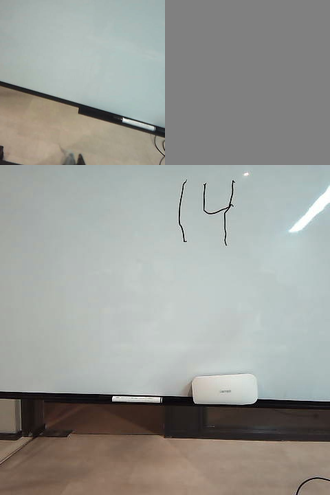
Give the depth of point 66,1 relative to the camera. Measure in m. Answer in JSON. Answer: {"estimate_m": 0.447}
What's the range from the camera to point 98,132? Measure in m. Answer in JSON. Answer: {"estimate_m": 1.490}
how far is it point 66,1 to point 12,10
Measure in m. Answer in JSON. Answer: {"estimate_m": 0.134}
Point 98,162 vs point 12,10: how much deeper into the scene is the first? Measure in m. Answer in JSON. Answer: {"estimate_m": 0.767}
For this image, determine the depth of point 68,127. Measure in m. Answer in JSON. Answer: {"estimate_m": 1.457}
